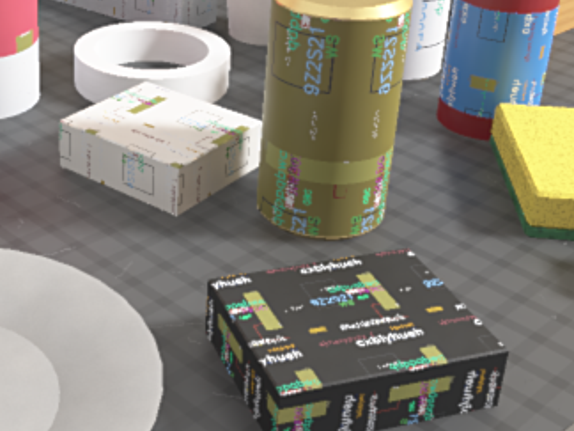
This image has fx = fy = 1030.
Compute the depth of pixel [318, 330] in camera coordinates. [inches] Around 16 inches
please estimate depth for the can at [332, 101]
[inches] Around 19 inches
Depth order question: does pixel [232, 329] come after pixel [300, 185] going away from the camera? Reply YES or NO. NO
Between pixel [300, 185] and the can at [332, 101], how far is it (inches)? Around 2 inches
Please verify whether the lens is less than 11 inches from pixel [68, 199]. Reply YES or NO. NO
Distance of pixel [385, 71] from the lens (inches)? Around 19 inches
